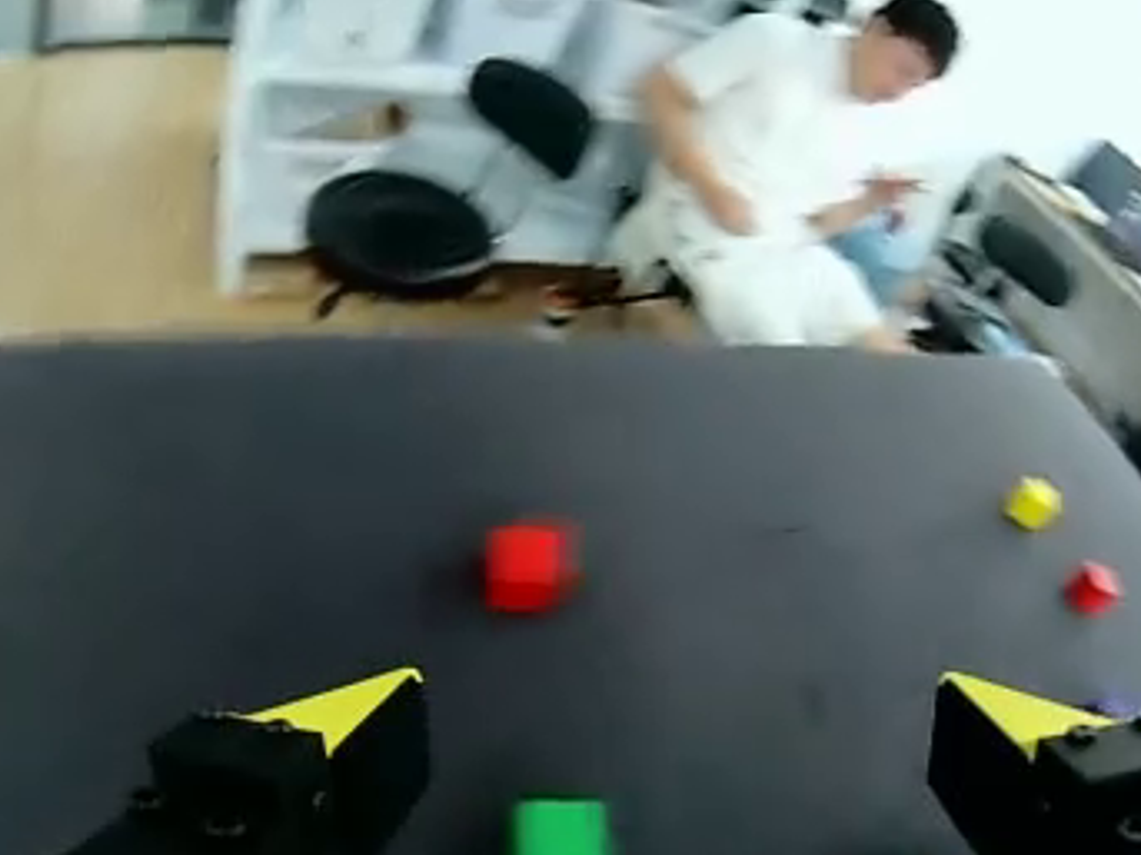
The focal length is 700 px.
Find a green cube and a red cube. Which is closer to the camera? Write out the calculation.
Green cube: pixel (560, 836), depth ≈ 23.9 cm
Red cube: pixel (530, 570), depth ≈ 32.3 cm
Comparison: 23.9 < 32.3
Closer to the camera: green cube
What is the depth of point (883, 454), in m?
0.567
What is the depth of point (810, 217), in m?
1.545
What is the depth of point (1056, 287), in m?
1.597
